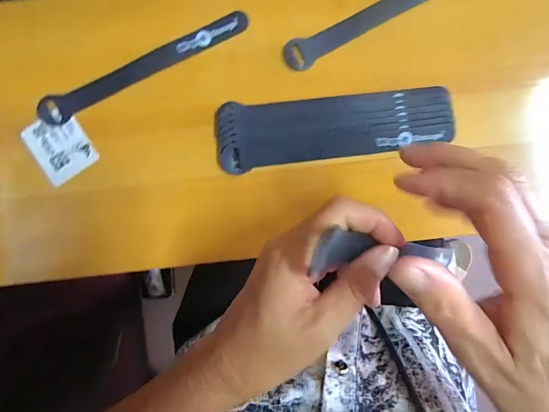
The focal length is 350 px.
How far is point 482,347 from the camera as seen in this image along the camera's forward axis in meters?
0.141

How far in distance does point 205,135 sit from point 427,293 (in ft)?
0.832

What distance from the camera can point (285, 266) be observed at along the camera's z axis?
179 mm

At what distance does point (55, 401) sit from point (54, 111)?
525 millimetres

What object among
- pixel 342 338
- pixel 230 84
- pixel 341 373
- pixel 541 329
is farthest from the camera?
pixel 230 84

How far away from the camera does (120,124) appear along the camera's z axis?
0.343 m

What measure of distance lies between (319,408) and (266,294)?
0.365 ft

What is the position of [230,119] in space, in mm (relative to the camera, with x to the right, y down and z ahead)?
(-36, -76, 312)

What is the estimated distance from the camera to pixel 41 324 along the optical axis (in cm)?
63.6

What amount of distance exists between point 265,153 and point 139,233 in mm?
143

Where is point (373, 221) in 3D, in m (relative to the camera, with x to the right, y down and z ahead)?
(0.053, 0.008, 0.183)

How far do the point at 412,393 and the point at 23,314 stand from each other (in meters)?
0.587

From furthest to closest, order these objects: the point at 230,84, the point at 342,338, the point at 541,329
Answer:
the point at 230,84 → the point at 342,338 → the point at 541,329

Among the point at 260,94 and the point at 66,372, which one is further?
the point at 66,372

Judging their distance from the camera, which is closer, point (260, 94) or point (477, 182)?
point (477, 182)

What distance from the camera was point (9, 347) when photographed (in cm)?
58.8

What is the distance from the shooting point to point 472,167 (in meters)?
0.157

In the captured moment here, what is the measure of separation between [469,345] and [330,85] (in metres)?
0.268

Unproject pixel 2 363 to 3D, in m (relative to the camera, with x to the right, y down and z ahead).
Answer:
(-0.374, 0.217, 0.579)

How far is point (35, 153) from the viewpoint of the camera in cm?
35.6

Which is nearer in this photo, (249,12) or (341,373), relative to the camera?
(341,373)

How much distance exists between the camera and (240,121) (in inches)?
12.29

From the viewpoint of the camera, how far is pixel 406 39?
331mm
